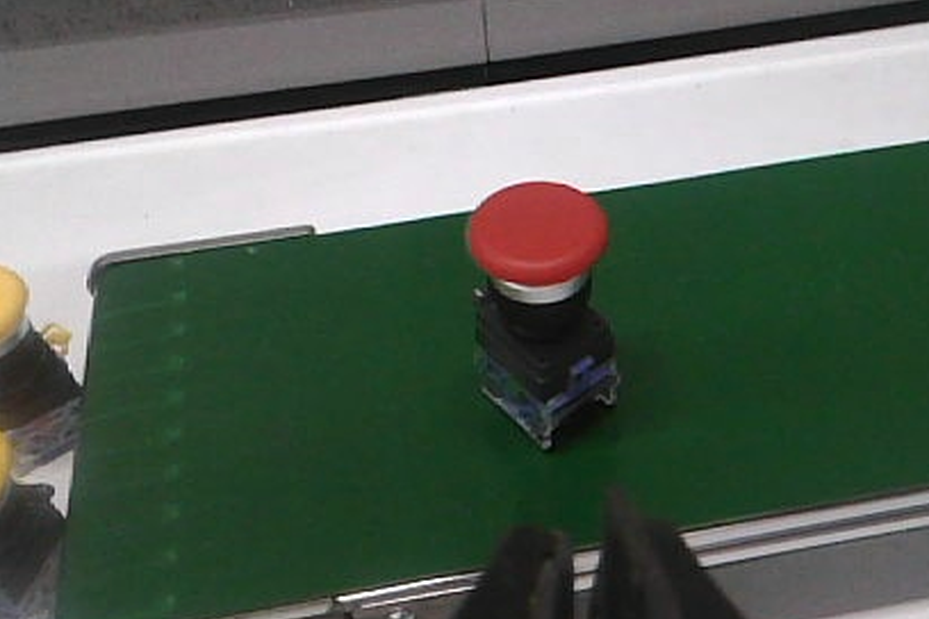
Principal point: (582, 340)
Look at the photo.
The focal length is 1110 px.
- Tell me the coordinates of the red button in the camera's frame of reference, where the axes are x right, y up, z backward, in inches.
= -0.5, 1.1, -11.5
